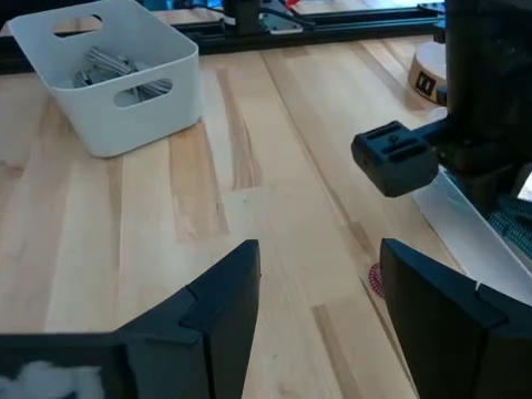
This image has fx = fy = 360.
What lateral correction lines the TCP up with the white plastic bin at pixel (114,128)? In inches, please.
left: 7.1
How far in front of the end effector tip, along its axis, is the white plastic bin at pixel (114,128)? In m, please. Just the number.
0.246
